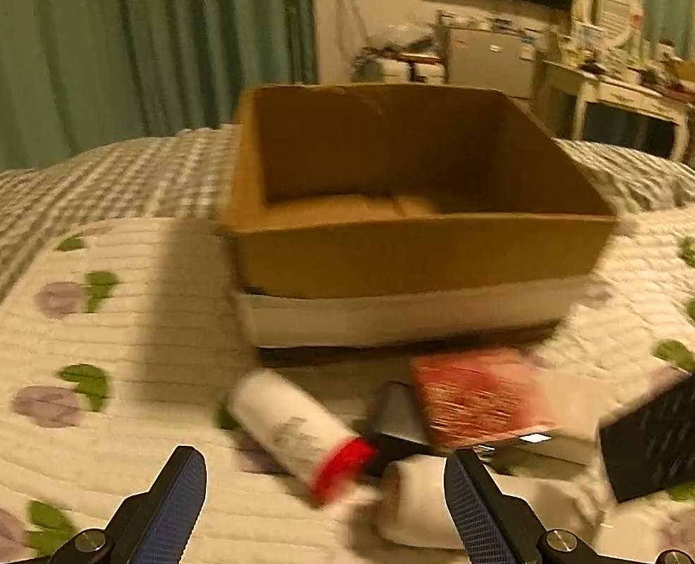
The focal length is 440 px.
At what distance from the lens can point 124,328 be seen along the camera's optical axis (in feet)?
0.894

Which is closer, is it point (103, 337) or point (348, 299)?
point (348, 299)

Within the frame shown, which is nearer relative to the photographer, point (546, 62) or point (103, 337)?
point (103, 337)

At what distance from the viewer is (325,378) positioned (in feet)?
0.883

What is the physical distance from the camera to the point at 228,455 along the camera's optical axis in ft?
0.703

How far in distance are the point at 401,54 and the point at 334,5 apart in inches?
20.49

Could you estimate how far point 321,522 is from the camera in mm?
189

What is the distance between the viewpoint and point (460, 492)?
0.336 ft

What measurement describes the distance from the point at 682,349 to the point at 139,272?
1.406 feet

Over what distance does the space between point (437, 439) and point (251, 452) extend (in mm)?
100

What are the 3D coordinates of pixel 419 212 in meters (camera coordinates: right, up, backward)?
(0.064, 0.063, -0.385)

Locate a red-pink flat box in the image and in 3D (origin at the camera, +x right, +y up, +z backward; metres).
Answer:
[481,397], at (0.072, -0.060, -0.218)

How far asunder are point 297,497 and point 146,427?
95mm

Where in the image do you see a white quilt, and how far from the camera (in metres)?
[109,460], 0.193 metres

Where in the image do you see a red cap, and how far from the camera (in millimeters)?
(342,468), 194 millimeters

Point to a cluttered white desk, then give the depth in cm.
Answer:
[623,93], 160.4 cm

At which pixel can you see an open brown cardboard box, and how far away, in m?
(410, 255), 0.205 m

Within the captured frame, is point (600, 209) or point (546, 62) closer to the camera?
point (600, 209)

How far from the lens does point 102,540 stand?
0.213ft

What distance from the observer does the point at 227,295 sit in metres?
0.309

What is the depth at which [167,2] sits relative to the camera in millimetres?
1734

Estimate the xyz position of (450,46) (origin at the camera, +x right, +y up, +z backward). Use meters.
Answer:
(0.436, 0.998, -1.602)
